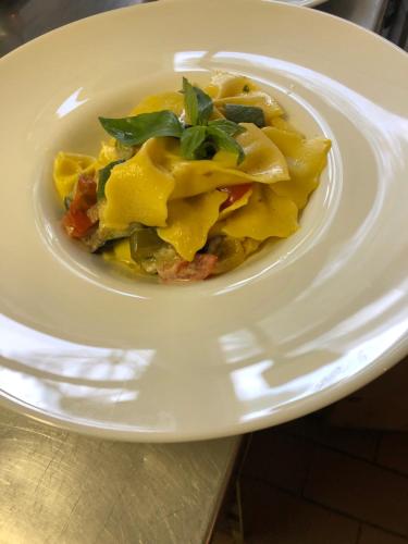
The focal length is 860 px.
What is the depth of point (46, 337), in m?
0.365
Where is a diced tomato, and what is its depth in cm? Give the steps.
Position in the image: (81, 208)
Endpoints: (73, 237), (88, 176)
Span in the image = √((88 - 73)² + (237 - 176)²) = 63 px
Physical span ≈ 3.3 cm
Depth = focal length × physical span / span in the image = 860 × 3.3 / 63 = 45.0 cm
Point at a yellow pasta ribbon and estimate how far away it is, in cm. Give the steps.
Position in the image: (138, 189)
Endpoints: (118, 229), (164, 138)
Span in the image = √((164 - 118)² + (229 - 138)²) = 102 px
Physical span ≈ 5.1 cm
Depth = focal length × physical span / span in the image = 860 × 5.1 / 102 = 43.0 cm
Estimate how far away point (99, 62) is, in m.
0.504
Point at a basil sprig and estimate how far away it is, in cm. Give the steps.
Position in the image: (171, 125)
Endpoints: (103, 127), (243, 127)
Span in the image = 243 - 103 = 140 px
Physical span ≈ 6.9 cm
Depth = focal length × physical span / span in the image = 860 × 6.9 / 140 = 42.4 cm
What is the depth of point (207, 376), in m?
0.343
